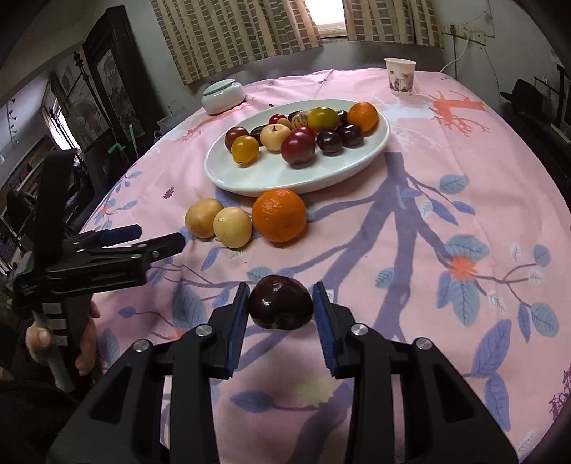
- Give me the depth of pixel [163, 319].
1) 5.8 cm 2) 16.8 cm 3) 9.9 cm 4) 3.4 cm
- 2
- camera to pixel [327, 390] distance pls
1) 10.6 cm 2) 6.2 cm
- 1
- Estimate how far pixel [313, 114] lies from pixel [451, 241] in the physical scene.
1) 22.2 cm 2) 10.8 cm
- 1
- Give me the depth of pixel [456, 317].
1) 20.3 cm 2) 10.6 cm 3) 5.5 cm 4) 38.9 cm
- 2
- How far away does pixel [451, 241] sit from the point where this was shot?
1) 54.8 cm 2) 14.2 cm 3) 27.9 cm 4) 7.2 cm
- 2
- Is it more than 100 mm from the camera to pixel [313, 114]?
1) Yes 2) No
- 1
